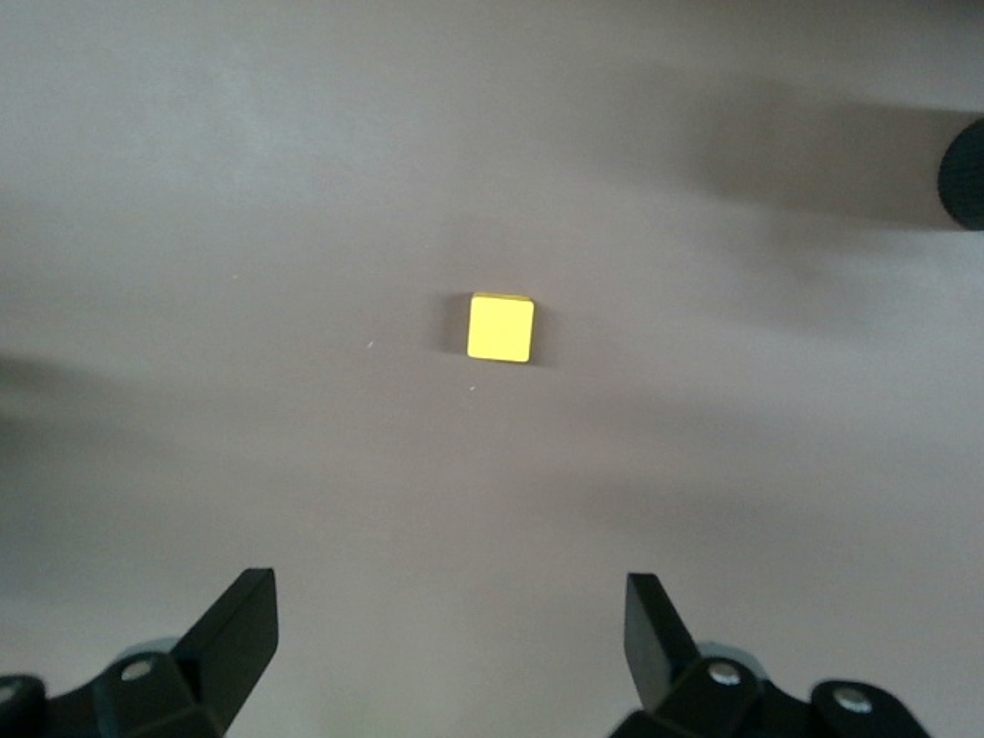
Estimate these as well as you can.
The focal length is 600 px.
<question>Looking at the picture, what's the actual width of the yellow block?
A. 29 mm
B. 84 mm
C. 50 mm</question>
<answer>C.</answer>
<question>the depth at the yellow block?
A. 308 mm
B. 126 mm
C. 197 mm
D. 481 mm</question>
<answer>D.</answer>
